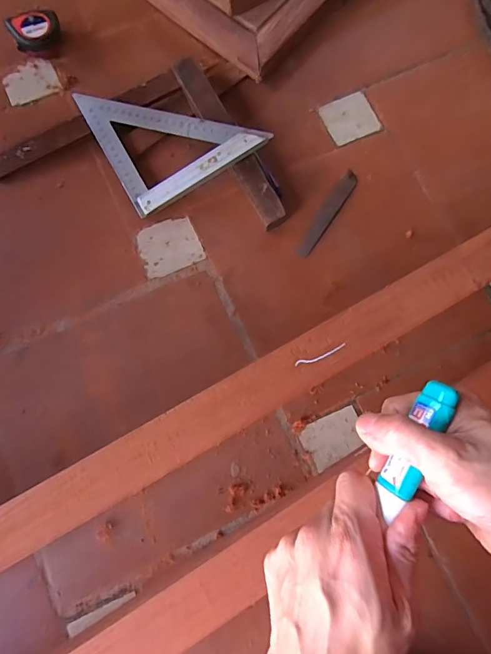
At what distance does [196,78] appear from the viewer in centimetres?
56.4

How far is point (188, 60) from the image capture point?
22.20 inches

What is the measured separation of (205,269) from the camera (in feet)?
1.789

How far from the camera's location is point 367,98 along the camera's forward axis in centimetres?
61.3

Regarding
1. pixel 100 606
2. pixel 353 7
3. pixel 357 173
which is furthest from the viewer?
pixel 353 7

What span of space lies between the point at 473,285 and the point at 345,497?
28.6cm

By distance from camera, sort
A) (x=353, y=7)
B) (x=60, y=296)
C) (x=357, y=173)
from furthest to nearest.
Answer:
(x=353, y=7)
(x=357, y=173)
(x=60, y=296)

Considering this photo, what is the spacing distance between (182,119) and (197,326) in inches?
10.28

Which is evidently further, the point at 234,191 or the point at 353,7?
the point at 353,7

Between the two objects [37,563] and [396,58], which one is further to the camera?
[396,58]

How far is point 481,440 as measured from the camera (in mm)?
247

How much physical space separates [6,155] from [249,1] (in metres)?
0.382

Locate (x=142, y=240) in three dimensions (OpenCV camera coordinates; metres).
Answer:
(-0.131, -0.109, 0.551)

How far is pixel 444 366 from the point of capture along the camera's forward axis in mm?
528

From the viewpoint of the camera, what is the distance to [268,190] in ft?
1.776

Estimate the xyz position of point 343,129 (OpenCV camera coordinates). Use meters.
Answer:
(0.134, -0.271, 0.598)

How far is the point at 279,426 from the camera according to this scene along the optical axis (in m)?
0.503

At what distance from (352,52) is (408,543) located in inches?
25.41

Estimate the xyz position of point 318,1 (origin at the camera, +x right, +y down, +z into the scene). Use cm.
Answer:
(10.1, -45.0, 60.2)

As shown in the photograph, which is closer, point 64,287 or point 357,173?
point 64,287

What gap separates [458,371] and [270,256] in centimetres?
26.9

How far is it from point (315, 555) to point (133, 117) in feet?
1.752

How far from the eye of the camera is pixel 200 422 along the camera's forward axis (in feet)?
1.322
